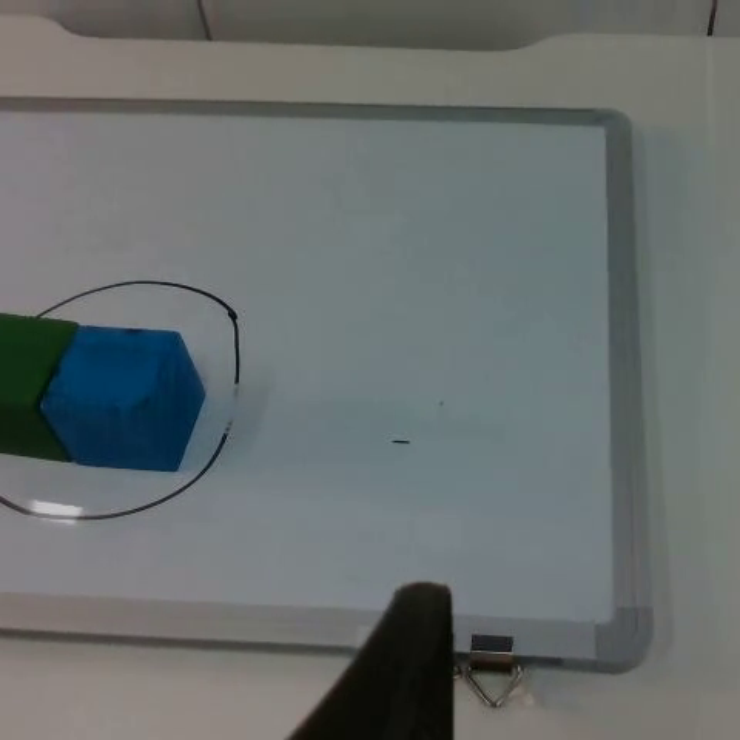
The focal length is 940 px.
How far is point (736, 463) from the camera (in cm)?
45.9
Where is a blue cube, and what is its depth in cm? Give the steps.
Pixel: (125, 393)
Edge pixels: (46, 393), (203, 403)
Apparent size = sqrt((203 - 46)**2 + (403 - 393)**2) = 157 px
Real size ~ 7.4 cm
Depth = focal length * real size / apparent size = 940 * 7.4 / 157 = 44.3 cm
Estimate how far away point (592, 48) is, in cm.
70.0
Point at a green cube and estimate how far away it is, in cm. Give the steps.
Pixel: (33, 343)
Edge pixels: (30, 455), (38, 320)
Apparent size = sqrt((38 - 30)**2 + (455 - 320)**2) = 135 px
Real size ~ 6.5 cm
Depth = focal length * real size / apparent size = 940 * 6.5 / 135 = 45.3 cm
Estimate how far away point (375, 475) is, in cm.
45.1
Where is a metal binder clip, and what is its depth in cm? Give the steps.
Pixel: (491, 655)
Edge pixels: (472, 691), (513, 638)
Apparent size = sqrt((513 - 472)**2 + (691 - 638)**2) = 67 px
Real size ~ 2.7 cm
Depth = focal length * real size / apparent size = 940 * 2.7 / 67 = 37.9 cm
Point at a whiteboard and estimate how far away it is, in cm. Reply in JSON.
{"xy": [412, 262], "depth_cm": 54.5}
